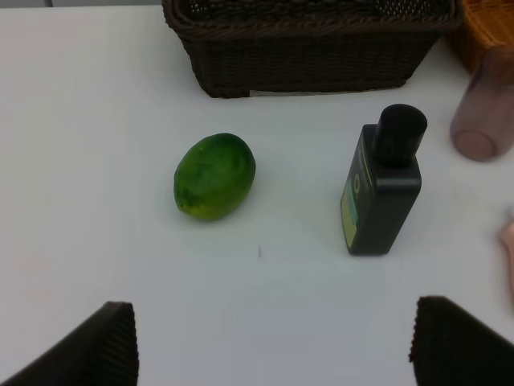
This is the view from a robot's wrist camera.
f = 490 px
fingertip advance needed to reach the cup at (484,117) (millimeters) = 347
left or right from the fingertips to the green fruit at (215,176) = left
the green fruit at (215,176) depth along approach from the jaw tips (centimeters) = 26.5
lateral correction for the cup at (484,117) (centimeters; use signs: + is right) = +20.7
